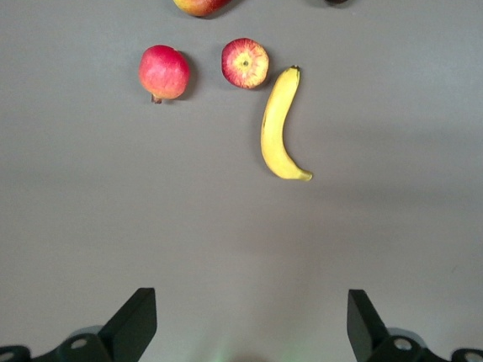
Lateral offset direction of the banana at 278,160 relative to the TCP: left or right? right
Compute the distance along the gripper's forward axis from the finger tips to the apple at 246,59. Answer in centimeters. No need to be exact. 33 cm
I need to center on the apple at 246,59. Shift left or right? left
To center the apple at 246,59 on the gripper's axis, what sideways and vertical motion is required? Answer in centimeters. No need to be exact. left: 3 cm; up: 21 cm
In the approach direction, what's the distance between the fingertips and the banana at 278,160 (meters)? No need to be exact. 0.39 m
